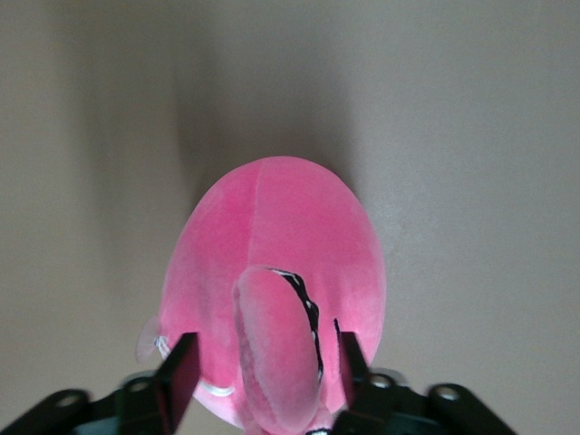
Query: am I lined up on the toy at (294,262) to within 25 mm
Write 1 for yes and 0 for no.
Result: 0
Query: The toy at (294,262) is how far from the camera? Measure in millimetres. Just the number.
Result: 176
